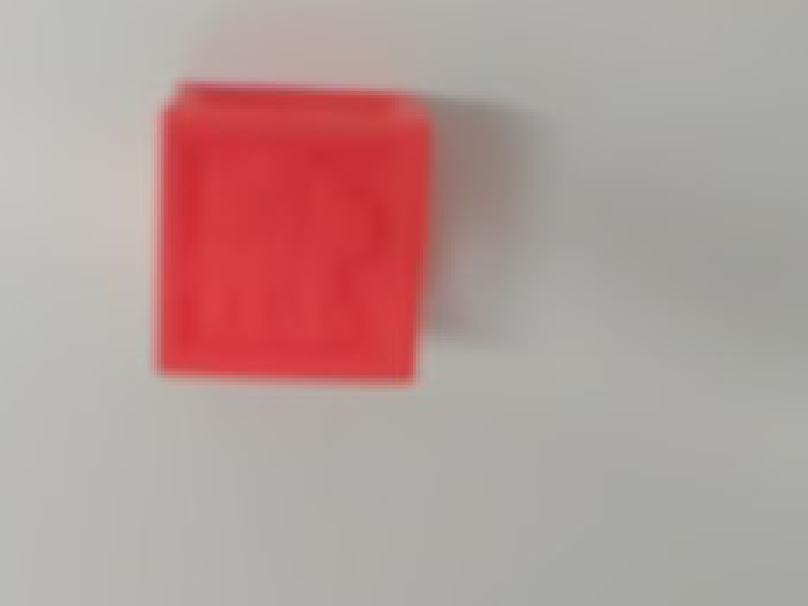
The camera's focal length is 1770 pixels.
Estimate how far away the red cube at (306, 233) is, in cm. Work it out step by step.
Real size ≈ 5.2 cm
Opposite edges: (166, 229), (424, 237)
Size in the image = √((424 − 166)² + (237 − 229)²) = 258 px
Depth = focal length × real size ÷ size in the image = 1770 × 5.2 ÷ 258 = 35.7 cm
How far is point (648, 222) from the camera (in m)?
0.407
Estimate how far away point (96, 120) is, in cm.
40.1
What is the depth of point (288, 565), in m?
0.430
